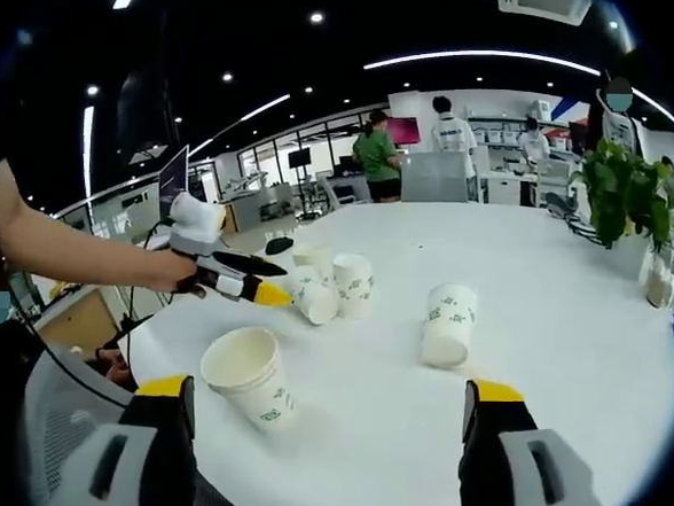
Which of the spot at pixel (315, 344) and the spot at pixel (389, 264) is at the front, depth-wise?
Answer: spot at pixel (315, 344)
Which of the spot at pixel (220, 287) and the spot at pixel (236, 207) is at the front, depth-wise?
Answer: spot at pixel (220, 287)
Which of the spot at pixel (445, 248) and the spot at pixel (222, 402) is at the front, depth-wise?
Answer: spot at pixel (222, 402)
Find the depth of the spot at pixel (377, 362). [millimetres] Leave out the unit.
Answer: 266
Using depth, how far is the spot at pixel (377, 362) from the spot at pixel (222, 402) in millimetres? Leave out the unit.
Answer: 197
